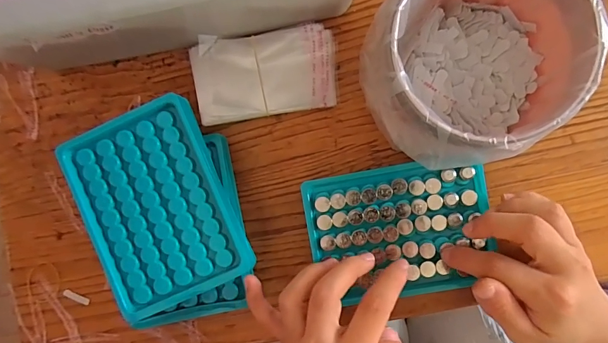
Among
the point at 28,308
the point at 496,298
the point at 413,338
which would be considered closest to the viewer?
the point at 496,298

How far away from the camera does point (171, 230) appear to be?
0.266 meters

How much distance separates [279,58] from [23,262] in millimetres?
264

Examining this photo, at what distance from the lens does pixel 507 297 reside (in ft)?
0.702

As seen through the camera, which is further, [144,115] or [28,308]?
[28,308]

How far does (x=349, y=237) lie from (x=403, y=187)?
5.4cm

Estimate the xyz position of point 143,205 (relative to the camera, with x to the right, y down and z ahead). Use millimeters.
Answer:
(-109, 24, 269)

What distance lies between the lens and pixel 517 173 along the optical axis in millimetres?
275

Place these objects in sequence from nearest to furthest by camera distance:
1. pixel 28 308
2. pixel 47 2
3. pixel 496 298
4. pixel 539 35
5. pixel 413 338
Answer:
1. pixel 47 2
2. pixel 496 298
3. pixel 539 35
4. pixel 28 308
5. pixel 413 338

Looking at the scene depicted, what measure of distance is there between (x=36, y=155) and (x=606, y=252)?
1.493 feet

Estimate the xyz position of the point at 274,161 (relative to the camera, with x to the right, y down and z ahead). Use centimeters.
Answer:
(-2.2, -0.7, 29.9)

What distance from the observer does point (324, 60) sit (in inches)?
11.58

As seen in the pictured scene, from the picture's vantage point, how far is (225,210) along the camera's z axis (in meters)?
0.262

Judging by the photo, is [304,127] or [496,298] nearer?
[496,298]

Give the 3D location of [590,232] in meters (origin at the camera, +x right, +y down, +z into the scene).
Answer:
(0.216, 0.046, 0.266)

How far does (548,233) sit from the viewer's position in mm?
207

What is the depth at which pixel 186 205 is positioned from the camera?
0.868 ft

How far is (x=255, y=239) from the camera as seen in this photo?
0.301m

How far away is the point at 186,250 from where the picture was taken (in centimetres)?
26.4

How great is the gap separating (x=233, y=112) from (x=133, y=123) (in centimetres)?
6.9

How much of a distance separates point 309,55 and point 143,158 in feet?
0.466

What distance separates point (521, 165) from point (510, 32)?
9.6 centimetres

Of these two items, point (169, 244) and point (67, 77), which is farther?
point (67, 77)
